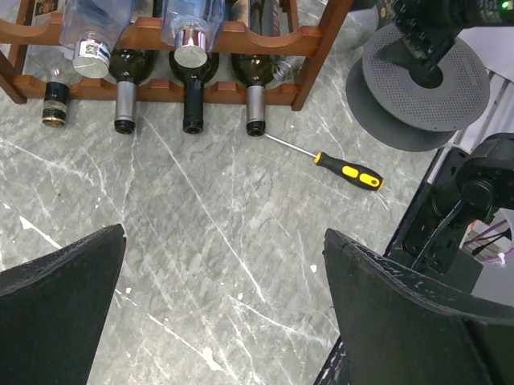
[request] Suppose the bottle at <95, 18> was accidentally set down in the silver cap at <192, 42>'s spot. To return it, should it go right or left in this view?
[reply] left
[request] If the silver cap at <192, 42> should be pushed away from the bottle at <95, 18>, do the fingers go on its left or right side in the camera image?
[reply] left
